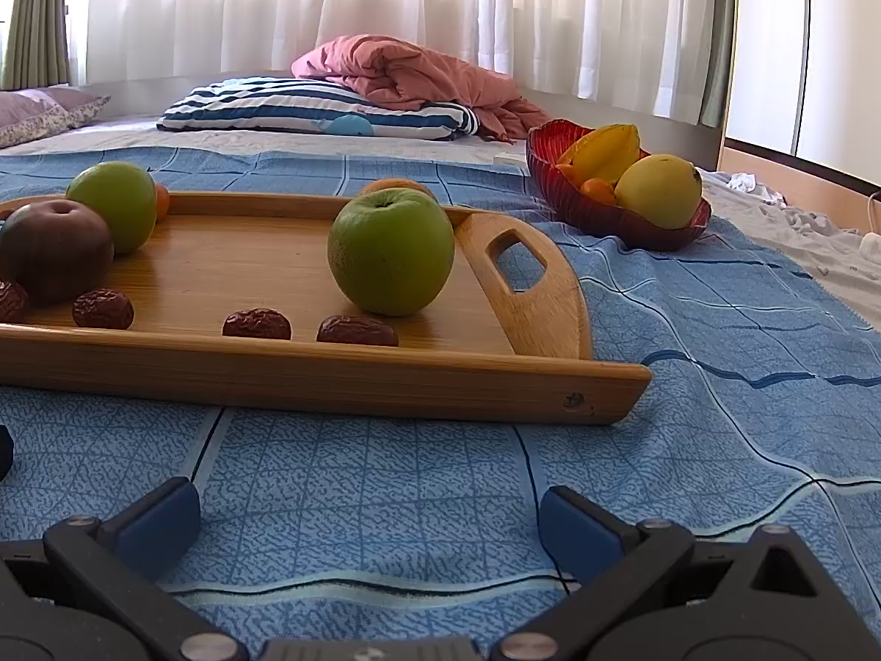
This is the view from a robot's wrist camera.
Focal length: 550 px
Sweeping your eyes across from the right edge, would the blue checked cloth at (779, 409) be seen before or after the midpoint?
before

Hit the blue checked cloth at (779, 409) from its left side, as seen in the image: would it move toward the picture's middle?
no

